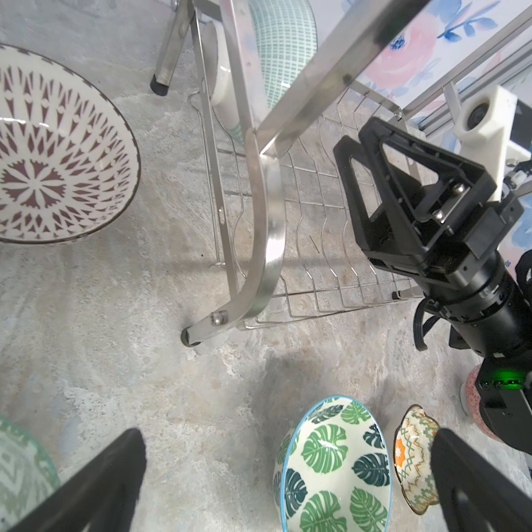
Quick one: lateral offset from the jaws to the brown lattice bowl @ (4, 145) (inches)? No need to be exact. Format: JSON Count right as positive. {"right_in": -7}
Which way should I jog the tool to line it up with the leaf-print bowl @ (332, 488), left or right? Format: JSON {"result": "right"}
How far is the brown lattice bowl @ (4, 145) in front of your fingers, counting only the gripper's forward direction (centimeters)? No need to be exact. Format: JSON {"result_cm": 15}
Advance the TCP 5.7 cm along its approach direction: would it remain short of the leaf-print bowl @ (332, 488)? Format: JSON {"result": true}
